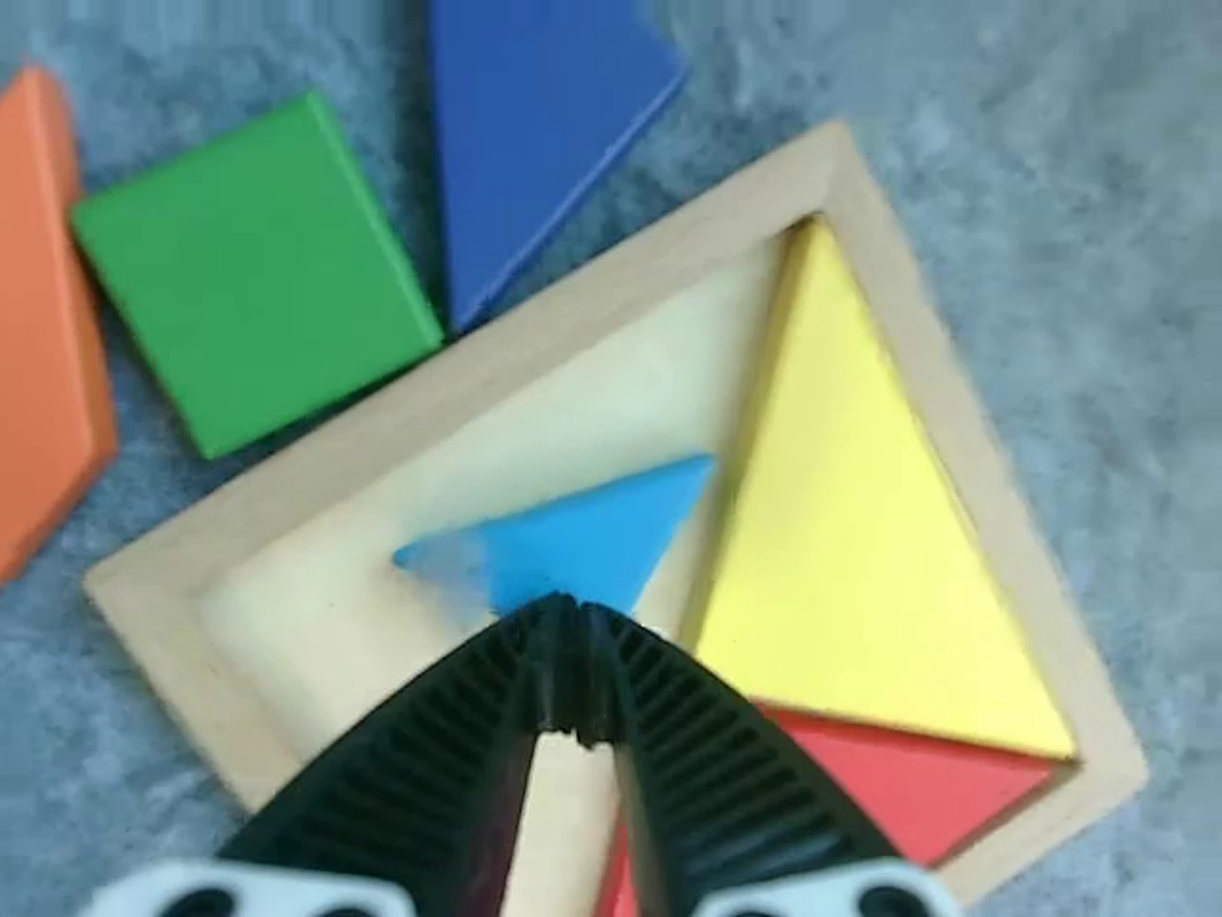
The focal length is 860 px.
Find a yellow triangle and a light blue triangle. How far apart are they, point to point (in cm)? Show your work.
Yellow triangle: pixel (854, 606), depth ≈ 13.3 cm
Light blue triangle: pixel (592, 545), depth ≈ 12.7 cm
Gap across the image ≈ 4.1 cm
Depth gap = 13.3 - 12.7 = 0.6 cm
Straight-line distance = sqrt(gap across the image^2 + depth gap^2) = sqrt(4.1^2 + 0.6^2) = 4.1 cm
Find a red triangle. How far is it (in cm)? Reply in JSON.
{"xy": [930, 791], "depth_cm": 14.0}
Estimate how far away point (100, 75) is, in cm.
11.3
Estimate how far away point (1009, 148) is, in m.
0.14
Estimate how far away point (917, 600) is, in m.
0.14
